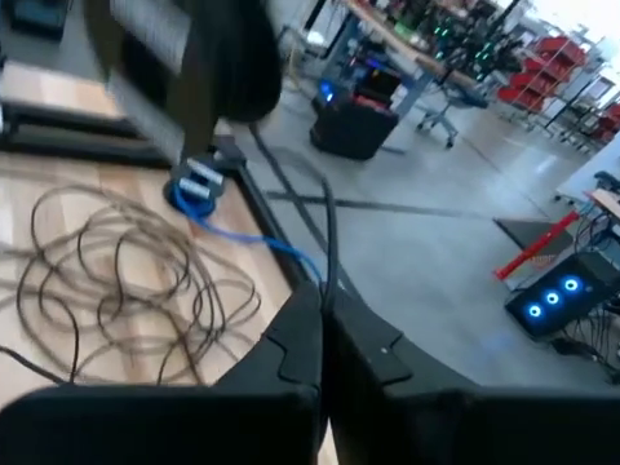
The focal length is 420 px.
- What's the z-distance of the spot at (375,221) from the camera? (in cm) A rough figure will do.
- 250 cm
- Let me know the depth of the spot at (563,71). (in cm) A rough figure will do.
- 492 cm
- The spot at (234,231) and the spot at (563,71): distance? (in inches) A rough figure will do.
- 222 in
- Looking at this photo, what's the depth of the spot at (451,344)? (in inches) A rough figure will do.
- 81 in
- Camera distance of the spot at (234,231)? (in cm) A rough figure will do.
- 50 cm
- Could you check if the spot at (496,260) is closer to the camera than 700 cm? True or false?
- true
